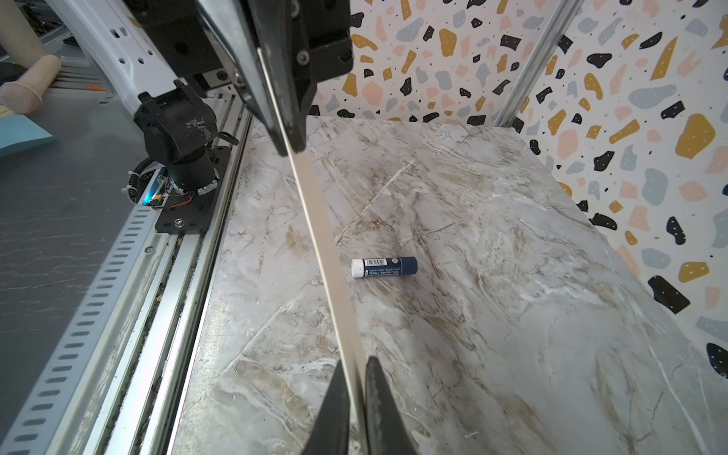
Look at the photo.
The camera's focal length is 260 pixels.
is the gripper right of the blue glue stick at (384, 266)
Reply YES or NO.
NO
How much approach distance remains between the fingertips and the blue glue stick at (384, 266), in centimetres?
24.4
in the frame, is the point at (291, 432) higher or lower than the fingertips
lower
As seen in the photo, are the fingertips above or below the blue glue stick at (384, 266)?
below
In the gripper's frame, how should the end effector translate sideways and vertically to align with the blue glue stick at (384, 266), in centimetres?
right 4.1, down 13.0
